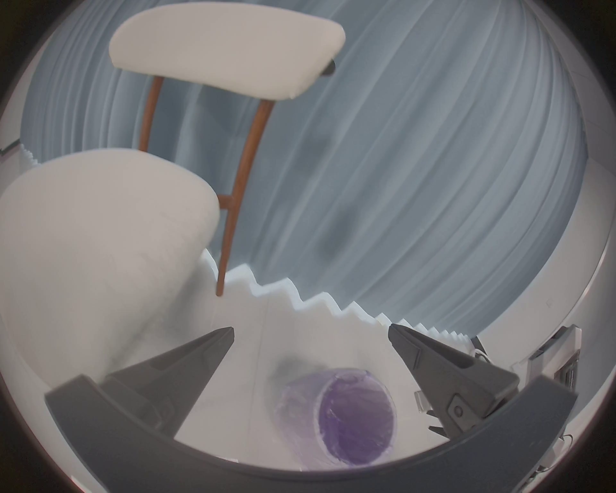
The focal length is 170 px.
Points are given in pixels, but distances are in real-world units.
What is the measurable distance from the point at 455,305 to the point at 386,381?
2.168ft

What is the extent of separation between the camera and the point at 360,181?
481 millimetres

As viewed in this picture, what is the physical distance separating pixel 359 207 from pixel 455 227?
0.449 m

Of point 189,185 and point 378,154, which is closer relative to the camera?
point 189,185

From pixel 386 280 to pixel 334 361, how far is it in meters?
0.410

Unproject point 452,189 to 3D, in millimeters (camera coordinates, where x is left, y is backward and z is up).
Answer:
(-502, -444, 201)

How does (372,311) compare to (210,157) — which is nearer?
(210,157)

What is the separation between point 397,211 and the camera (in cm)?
54.0

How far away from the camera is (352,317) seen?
2.626 feet

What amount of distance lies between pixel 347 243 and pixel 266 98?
0.444 metres

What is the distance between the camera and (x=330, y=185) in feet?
1.540

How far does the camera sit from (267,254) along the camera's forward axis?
56.6 cm

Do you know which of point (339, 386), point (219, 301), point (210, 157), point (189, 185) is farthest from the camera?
point (219, 301)

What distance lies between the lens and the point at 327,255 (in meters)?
0.590

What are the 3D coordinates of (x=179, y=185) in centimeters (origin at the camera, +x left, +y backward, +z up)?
(19.0, -20.0, 9.2)

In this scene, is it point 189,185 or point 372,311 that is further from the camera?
point 372,311

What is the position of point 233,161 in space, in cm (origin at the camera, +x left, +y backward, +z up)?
(22.4, -44.2, 25.9)

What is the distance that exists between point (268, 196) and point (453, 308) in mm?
1246

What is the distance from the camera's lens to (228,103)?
0.329 m

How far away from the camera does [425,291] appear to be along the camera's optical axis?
2.324 ft

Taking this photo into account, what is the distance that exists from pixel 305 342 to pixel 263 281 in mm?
283

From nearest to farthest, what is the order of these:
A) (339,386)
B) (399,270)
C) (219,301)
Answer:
(339,386), (219,301), (399,270)

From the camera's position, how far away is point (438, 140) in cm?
40.2
